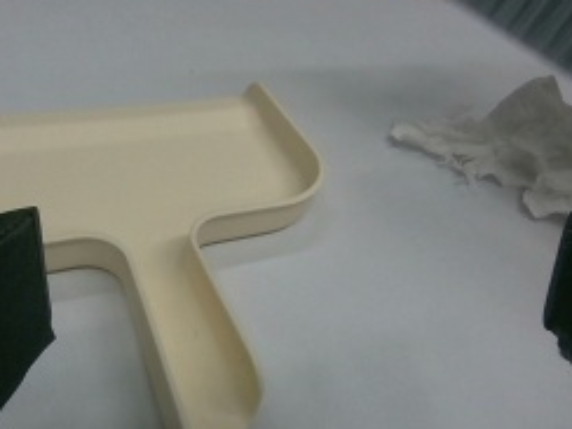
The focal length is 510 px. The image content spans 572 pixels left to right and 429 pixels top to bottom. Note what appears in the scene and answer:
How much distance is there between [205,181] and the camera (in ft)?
0.751

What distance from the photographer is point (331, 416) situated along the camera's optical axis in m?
0.164

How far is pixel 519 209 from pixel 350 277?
119 millimetres

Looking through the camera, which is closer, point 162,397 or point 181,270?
point 162,397

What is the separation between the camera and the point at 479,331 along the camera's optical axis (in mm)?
206

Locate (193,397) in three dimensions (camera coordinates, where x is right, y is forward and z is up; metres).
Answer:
(-0.029, 0.154, -0.056)

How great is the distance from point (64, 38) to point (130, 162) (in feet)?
0.417

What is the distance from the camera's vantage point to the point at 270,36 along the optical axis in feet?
1.197

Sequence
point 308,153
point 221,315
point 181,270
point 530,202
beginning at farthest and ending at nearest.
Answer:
1. point 530,202
2. point 308,153
3. point 181,270
4. point 221,315

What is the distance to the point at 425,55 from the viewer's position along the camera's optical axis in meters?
0.403

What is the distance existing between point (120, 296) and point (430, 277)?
0.127m

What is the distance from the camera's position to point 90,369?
0.509ft

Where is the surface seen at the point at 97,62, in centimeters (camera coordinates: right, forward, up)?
(-10.9, 28.5, 8.8)

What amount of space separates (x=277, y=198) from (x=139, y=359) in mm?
98

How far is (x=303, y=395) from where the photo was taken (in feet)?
0.548

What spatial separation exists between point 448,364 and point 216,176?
12.4 cm

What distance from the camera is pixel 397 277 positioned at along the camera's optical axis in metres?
0.217

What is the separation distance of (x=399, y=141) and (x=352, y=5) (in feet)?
0.684

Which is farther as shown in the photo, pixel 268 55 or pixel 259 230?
pixel 268 55

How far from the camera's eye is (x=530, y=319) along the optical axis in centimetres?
21.8

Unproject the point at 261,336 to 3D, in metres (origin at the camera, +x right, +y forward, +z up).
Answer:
(-0.009, 0.179, -0.043)

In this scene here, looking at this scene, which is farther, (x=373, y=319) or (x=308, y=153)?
(x=308, y=153)

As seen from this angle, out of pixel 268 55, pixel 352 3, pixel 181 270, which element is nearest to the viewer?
pixel 181 270
